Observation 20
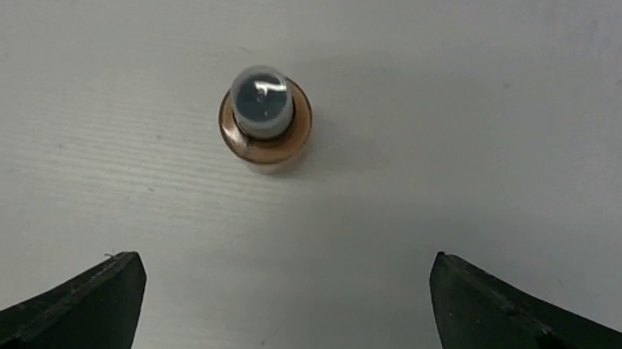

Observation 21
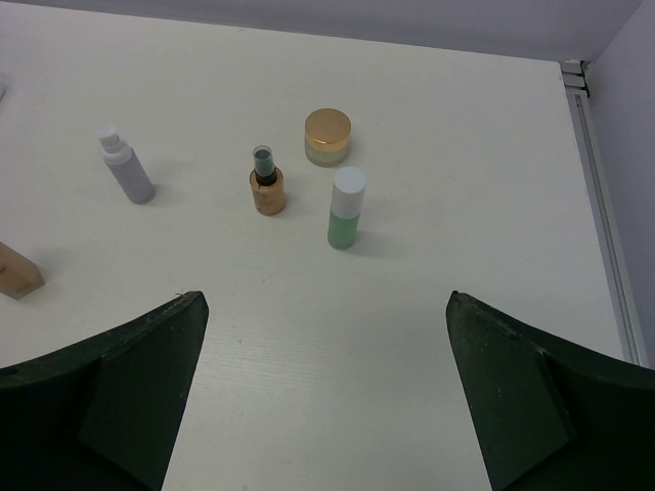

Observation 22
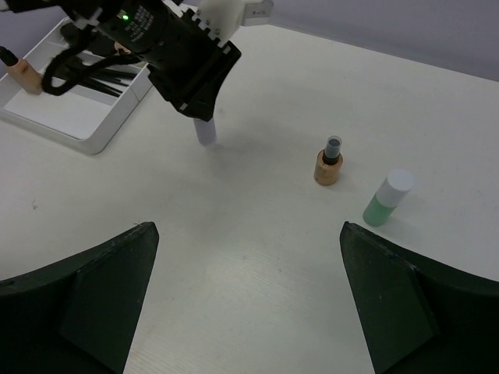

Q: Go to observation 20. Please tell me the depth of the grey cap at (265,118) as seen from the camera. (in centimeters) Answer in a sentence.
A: That's 16 centimeters.
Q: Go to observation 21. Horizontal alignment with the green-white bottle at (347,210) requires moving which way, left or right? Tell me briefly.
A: Right, that's it.
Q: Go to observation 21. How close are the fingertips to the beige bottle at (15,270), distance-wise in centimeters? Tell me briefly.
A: Around 38 centimeters, I'd say.
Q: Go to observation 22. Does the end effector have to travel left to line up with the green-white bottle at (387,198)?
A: No
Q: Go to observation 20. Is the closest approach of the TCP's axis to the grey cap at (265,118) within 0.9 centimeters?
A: No
